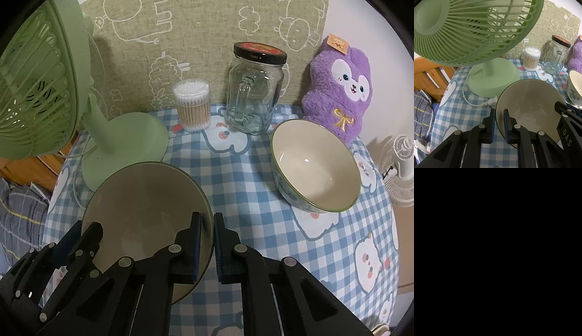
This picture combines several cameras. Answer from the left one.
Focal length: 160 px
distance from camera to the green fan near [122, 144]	22.4 centimeters.
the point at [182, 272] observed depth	6.3 centimeters.
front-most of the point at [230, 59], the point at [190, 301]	The point at [190, 301].
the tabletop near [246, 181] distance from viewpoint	20.8 centimeters.
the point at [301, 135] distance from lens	17.6 centimeters.
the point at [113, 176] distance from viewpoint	14.0 centimeters.
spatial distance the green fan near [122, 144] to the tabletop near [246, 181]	19.5 centimeters.
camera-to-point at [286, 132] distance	17.1 centimeters.
